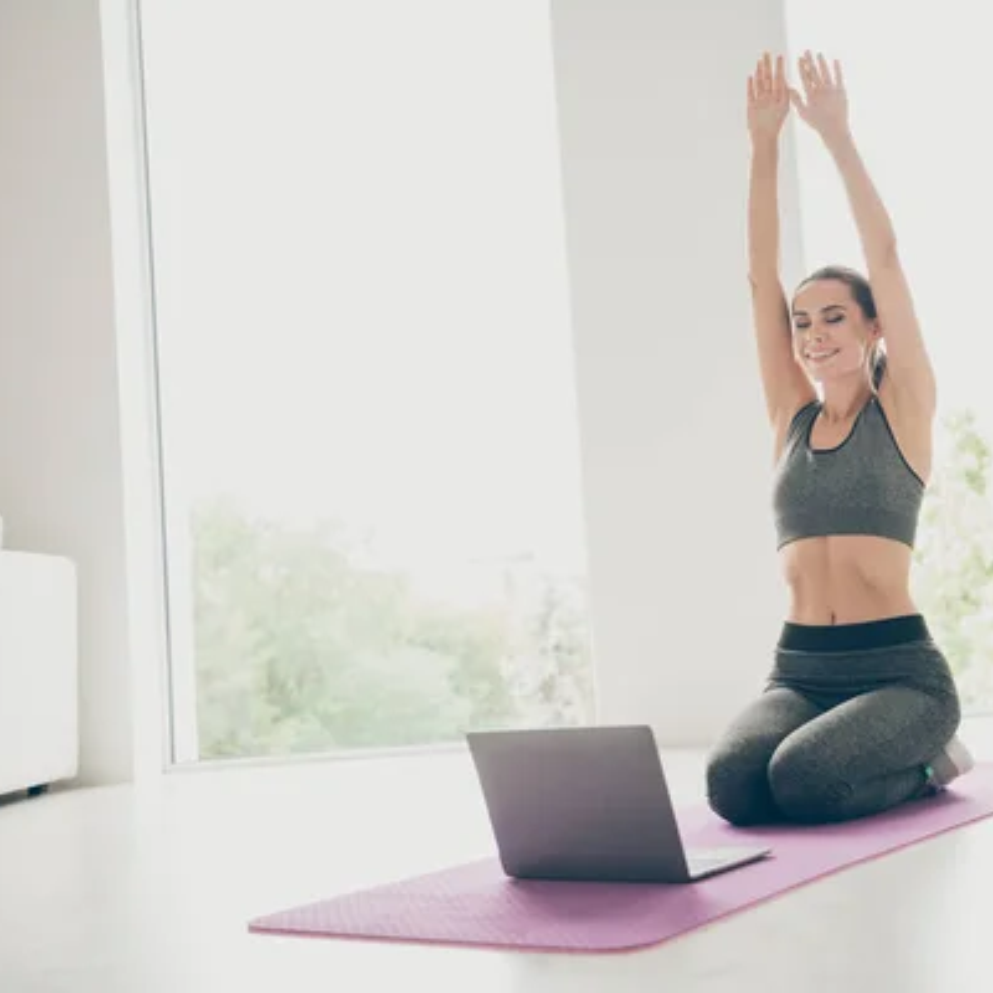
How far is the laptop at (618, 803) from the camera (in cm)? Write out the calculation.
Edges: (498, 859), (767, 851)
Actual size: about 34.9 cm
Apparent size = sqrt((767 - 498)^2 + (859 - 851)^2) = 269 px
Focal length: about 1420 px
Distance = focal length * actual size / apparent size = 1420 * 34.9 / 269 = 184.2 cm
